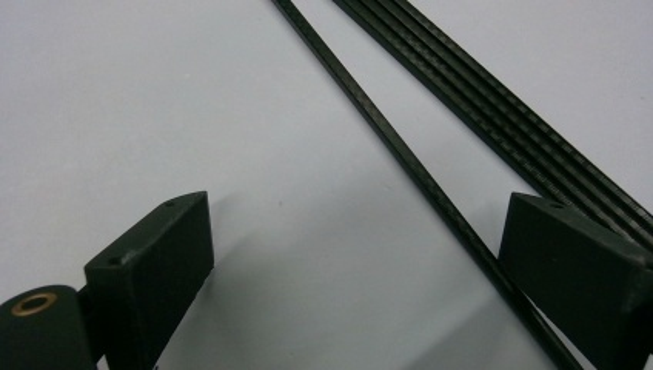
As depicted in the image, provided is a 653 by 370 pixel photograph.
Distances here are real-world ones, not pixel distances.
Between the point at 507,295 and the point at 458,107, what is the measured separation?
0.066m

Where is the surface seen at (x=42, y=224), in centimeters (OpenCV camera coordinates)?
(-9.8, 1.3, 11.4)

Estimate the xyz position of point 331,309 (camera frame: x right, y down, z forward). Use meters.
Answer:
(0.002, 0.037, 0.100)

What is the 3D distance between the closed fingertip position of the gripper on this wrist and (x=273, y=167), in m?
0.032

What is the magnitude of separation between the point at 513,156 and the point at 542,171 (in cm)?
1.1

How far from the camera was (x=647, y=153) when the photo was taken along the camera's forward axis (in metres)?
0.116

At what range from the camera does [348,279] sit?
0.103 meters

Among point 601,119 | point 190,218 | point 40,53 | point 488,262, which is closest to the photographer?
point 190,218

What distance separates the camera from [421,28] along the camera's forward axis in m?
0.139

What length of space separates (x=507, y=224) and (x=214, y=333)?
8.7cm

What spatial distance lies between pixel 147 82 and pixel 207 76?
25 millimetres

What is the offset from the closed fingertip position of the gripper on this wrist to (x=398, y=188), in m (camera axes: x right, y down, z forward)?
(0.015, -0.006, 0.000)

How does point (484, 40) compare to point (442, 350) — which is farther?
point (484, 40)

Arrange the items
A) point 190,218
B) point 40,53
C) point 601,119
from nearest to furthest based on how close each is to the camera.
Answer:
point 190,218 → point 601,119 → point 40,53

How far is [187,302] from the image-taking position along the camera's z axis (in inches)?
2.94

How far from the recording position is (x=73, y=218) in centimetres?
11.4

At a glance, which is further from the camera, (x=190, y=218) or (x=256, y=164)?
(x=256, y=164)

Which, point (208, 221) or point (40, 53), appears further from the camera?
point (40, 53)

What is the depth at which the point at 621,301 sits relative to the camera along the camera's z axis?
0.057m

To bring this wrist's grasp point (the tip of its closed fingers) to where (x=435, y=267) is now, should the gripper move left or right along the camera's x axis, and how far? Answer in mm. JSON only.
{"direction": "right", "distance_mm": 24}

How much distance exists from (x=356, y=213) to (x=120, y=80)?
0.112 metres

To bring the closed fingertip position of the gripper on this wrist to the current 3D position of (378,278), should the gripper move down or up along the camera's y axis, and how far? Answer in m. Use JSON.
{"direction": "down", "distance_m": 0.021}

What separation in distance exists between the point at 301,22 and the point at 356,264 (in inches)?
4.21

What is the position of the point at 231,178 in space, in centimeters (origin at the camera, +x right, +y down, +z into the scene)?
(-3.3, -0.3, 11.8)

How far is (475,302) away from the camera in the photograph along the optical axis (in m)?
0.099

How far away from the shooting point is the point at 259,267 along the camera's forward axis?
105 millimetres

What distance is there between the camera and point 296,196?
4.49 inches
